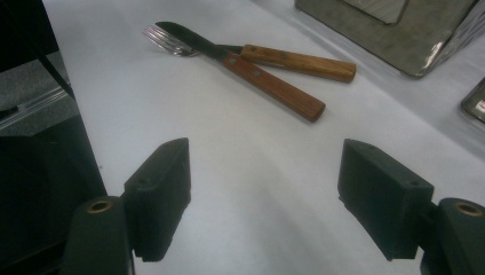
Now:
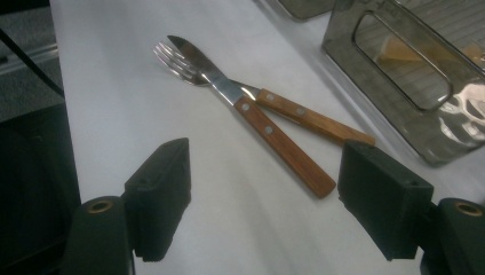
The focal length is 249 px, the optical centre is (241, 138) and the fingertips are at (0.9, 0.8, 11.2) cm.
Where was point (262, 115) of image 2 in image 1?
[249, 64]
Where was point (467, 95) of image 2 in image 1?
out of view
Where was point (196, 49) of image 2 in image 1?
[182, 27]
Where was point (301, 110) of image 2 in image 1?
[283, 54]
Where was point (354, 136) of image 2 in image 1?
[335, 66]
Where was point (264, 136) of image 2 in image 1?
[252, 80]
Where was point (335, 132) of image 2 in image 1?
[317, 64]
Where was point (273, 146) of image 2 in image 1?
[262, 86]
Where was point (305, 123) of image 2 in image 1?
[289, 63]
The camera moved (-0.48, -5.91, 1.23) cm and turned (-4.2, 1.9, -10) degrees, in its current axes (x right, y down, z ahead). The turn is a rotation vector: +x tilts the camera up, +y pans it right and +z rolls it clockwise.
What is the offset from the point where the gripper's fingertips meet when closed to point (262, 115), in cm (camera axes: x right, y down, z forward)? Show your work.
Same point in image 1: (249, 64)
Lens distortion: small
Corrected for the turn = (249, 64) rotated by (4.2, -1.9, 10) degrees = (256, 46)
Disparity in y = 46 - 115 = -69 px
Pixels from centre = 46 - 138 = -92 px
Depth = (focal length * move down - pixels from centre * move ahead) / disparity = (249 * (-5.91) - (-92) * 1.23) / (-69) = (-1471.59 - (-113.16)) / (-69) = -1358.43 / (-69) = 19.7 cm
Right of the camera = (x - centre x) * depth / focal length = (262 - 241) * 19.7 / 249 = 1.7 cm
Down from the camera = (y - centre y) * depth / focal length = (115 - 138) * 19.7 / 249 = -1.8 cm
From the fingertips = (right, down, depth) - fingertips = (1.7, -1.8, 19.7) - (0.9, 0.8, 11.2) = (0.8, -2.6, 8.5) cm
Between the fingers? no
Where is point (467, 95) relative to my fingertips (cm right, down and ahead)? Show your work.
Same point in image 1: out of view, so can't triangulate
Depth ≈ 14.1 cm
Right of the camera = (x - centre x) * depth / focal length = (467 - 241) * 14.1 / 249 = 12.8 cm
Down from the camera = (y - centre y) * depth / focal length = (95 - 138) * 14.1 / 249 = -2.4 cm
From the fingertips = (right, down, depth) - fingertips = (12.8, -2.4, 14.1) - (0.9, 0.8, 11.2) = (11.9, -3.2, 2.9) cm
Between the fingers? no
